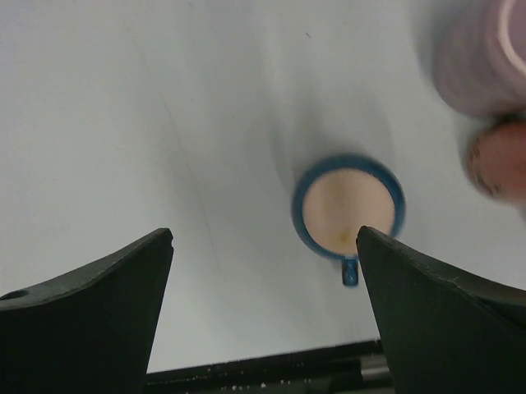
How far in front of the end effector tip, along its axis, is the handle? In millimeters, please.
roughly 36 mm

Is the handle leftward or rightward of the gripper?
right

Determine if the end effector, advanced 40 mm along its pointing direction, would still be short of the mug seen at [348, 193]. Return a boolean.
true

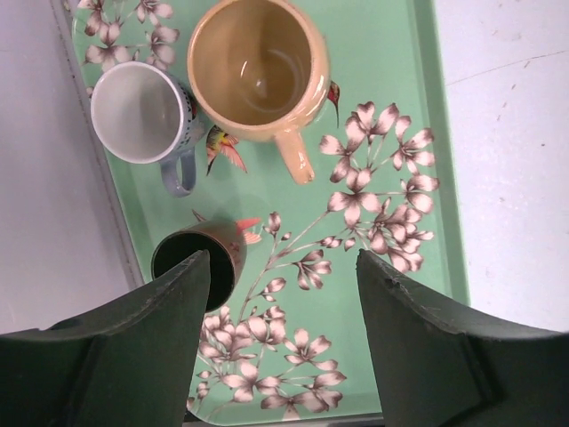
How far in front of the end effector tip, along its axis, is the green flowered tray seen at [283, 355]? In millimeters, please.
roughly 38 mm

Is the tan mug seen at [260, 62] leftward or rightward of the gripper?
left

Determine if the end effector, advanced 60 mm along its pointing direction, would still be short of the blue mug seen at [147, 119]. Return a boolean.
true

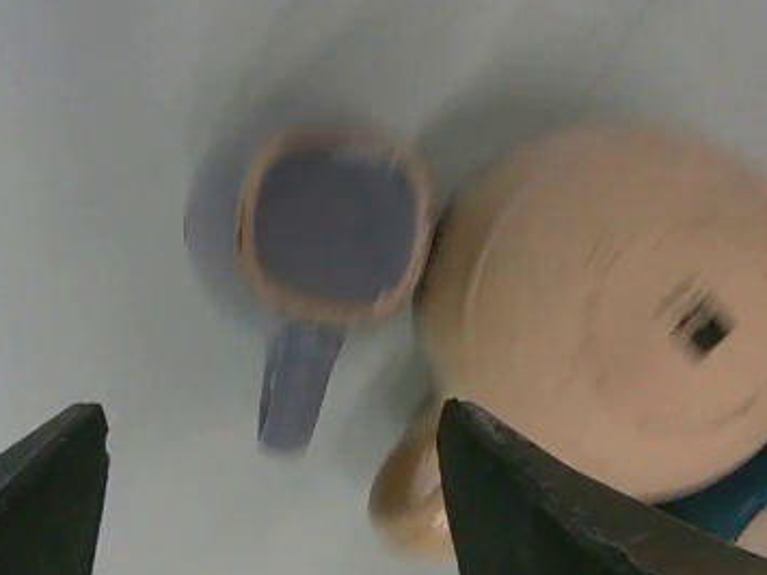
How far in front of the end effector tip, along its axis, is the handle seen at [405, 498]? In millimeters, please.
roughly 29 mm

Is the handle seen at [405, 498] leftward or rightward of the gripper?
right

Determine if the end effector, advanced 86 mm along its pointing direction, would still be short of the tan mug seen at [621, 292]. Return a boolean.
false

